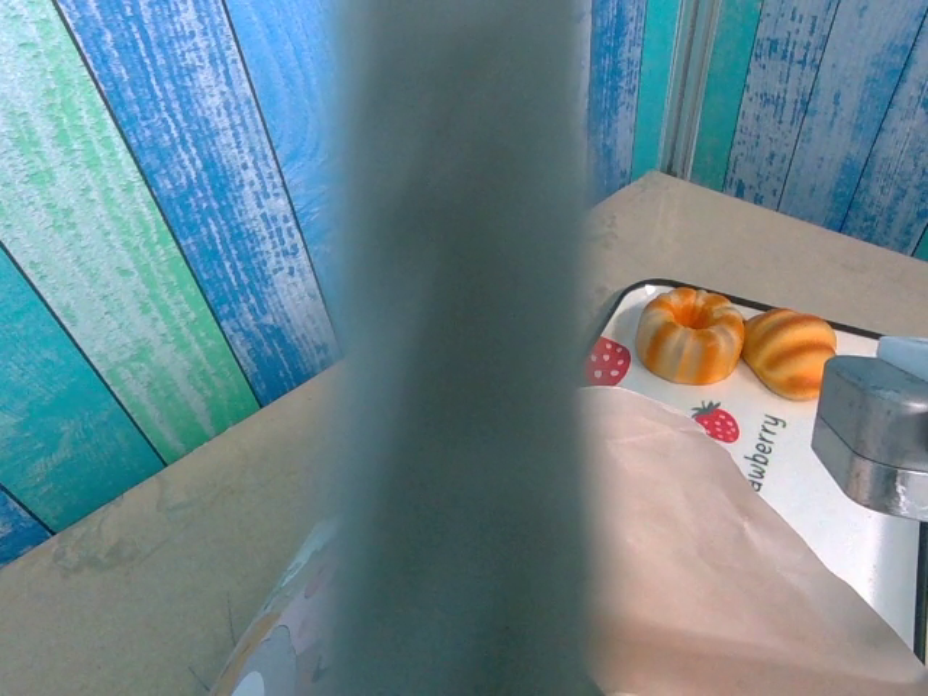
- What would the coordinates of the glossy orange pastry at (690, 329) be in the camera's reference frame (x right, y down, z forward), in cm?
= (18.8, -1.6, 47.3)
